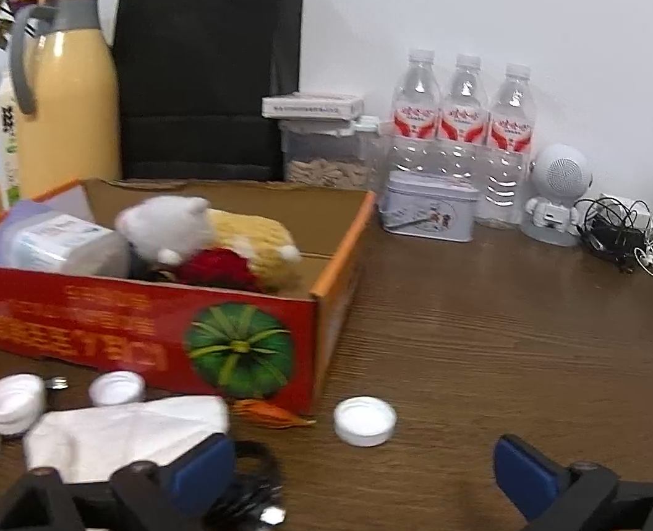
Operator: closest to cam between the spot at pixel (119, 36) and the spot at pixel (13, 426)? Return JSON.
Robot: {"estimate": "spot at pixel (13, 426)"}
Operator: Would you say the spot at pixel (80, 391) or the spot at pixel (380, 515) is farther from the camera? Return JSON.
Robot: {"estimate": "spot at pixel (80, 391)"}
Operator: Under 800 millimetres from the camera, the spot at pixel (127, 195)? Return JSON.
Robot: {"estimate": true}
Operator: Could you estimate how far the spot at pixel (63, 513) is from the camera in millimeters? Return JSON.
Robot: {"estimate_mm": 64}
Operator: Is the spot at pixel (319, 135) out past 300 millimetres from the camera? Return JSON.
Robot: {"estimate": true}
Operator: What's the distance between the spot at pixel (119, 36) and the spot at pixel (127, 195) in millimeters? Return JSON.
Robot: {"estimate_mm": 269}
